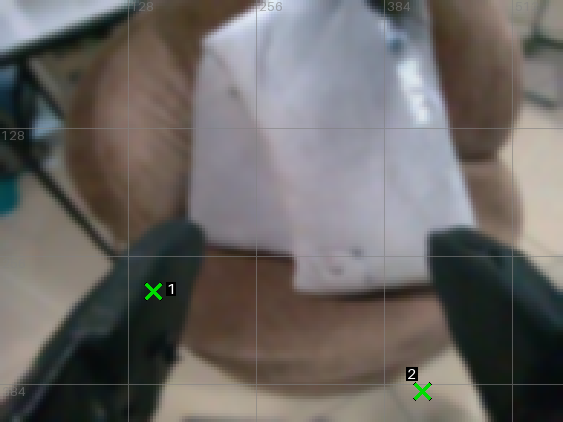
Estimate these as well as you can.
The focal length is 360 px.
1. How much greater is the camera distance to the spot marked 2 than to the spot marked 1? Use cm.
Looks like 70.6 cm.
